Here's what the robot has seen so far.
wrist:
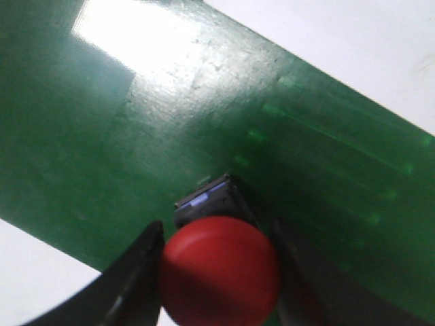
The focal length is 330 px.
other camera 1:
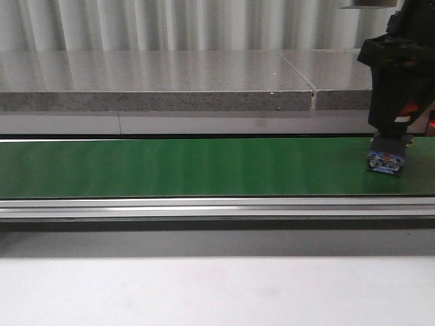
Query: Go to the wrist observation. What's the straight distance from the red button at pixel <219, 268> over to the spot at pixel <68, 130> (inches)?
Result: ~4.7 in
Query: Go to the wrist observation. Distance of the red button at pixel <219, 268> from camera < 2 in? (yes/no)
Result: No
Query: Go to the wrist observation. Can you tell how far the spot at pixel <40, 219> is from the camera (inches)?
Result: About 6.9 in.
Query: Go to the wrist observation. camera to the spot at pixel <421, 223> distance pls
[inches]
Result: Somewhere near 6.8 in.
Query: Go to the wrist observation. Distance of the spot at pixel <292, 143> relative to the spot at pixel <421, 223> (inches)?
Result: It comes to 3.1 in.
